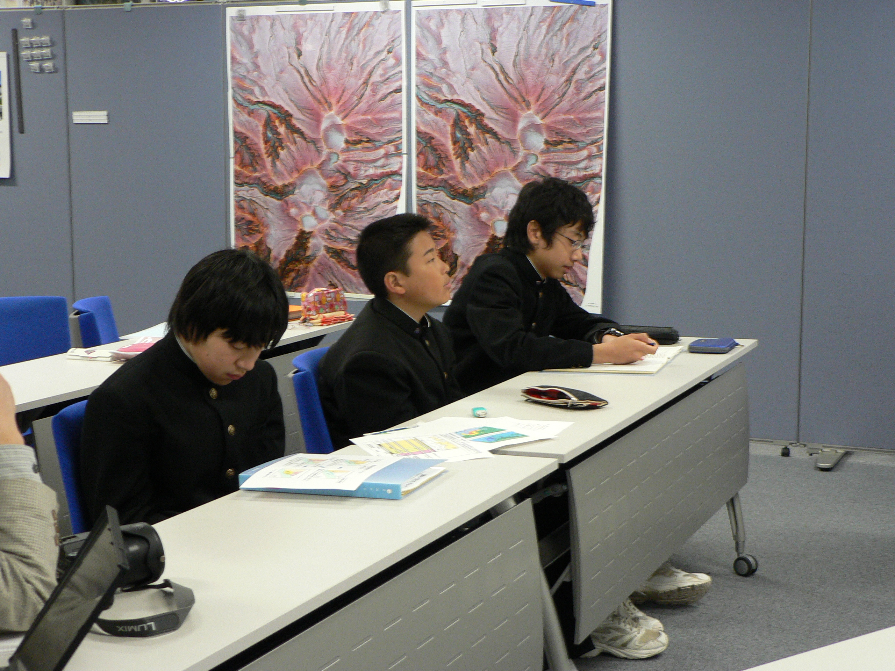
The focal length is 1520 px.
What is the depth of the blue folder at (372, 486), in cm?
285.7
